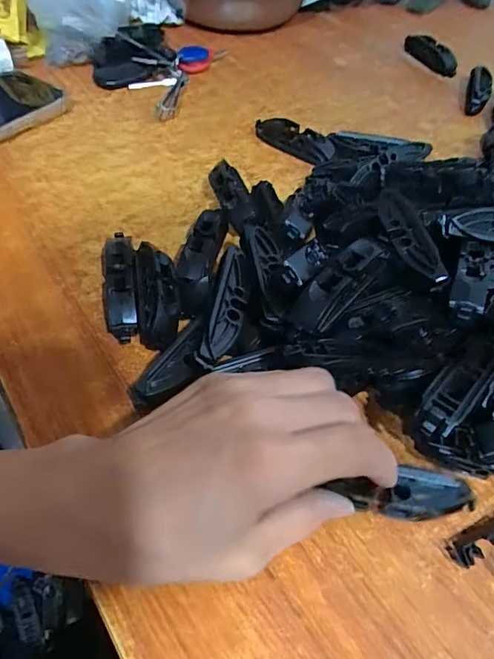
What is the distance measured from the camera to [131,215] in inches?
13.76

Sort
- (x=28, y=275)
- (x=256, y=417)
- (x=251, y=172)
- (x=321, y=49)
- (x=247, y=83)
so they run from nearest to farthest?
1. (x=256, y=417)
2. (x=28, y=275)
3. (x=251, y=172)
4. (x=247, y=83)
5. (x=321, y=49)

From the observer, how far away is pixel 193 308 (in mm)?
279

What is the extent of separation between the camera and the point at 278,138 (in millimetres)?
406

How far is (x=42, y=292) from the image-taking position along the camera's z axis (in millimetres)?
299

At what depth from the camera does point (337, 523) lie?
0.219 meters

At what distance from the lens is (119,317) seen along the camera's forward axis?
0.278 meters

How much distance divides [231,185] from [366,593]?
256 mm

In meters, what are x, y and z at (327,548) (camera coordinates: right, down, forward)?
(0.035, 0.094, 0.212)

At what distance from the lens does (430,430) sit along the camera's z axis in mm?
211

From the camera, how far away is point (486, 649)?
0.628ft

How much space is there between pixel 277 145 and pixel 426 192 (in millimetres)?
145

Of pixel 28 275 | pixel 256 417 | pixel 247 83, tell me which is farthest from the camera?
pixel 247 83

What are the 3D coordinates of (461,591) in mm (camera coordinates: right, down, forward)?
(89, 109, 204)

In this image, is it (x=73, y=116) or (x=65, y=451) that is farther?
(x=73, y=116)

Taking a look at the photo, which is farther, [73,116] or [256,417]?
[73,116]

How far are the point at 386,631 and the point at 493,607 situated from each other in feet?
0.153

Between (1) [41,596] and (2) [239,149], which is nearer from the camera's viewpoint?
(2) [239,149]

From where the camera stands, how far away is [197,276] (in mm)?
292

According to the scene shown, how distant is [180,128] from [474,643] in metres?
0.404

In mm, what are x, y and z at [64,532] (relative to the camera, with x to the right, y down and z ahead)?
(-61, 68, 164)

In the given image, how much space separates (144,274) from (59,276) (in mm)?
63

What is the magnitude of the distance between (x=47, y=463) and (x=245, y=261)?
14.6 centimetres
